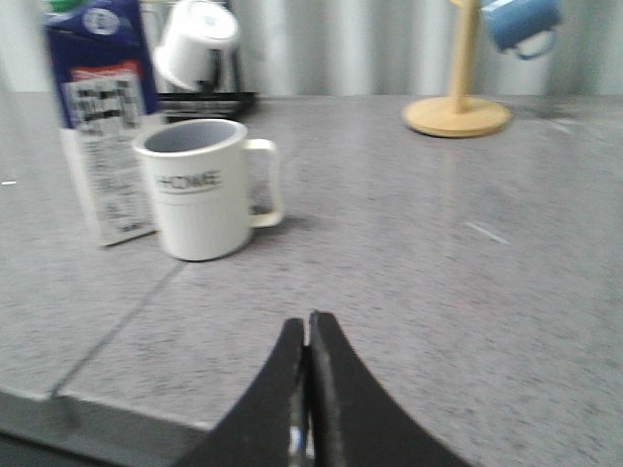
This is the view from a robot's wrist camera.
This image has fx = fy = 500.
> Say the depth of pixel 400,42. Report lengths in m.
0.757 metres
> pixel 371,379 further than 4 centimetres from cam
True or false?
true
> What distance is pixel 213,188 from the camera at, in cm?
37.5 centimetres
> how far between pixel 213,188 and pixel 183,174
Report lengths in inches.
1.0 inches
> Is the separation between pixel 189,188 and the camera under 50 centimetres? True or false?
true
